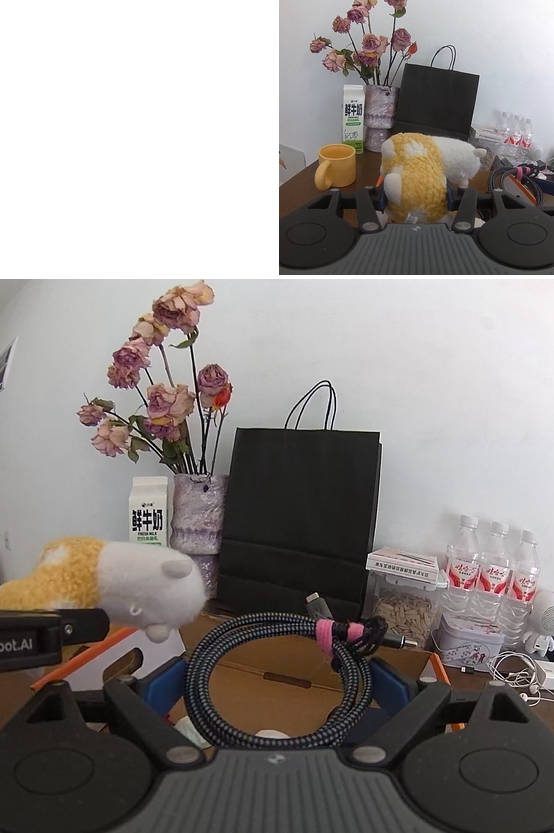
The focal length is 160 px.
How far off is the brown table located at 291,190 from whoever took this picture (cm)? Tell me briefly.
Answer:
Estimated at 26.7 cm.
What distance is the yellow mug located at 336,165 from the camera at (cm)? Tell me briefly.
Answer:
31.3 cm from the camera.
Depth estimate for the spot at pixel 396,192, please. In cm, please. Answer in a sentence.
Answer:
The camera is 10.4 cm from the spot at pixel 396,192.
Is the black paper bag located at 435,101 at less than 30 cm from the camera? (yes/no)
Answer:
No
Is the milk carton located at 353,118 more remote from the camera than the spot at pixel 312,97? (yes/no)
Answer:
No
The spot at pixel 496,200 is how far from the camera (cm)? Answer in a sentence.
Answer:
It's 8.0 cm away.
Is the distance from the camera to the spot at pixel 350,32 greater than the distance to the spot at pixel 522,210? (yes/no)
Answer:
Yes
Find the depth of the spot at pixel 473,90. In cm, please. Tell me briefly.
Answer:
Close to 47.1 cm.
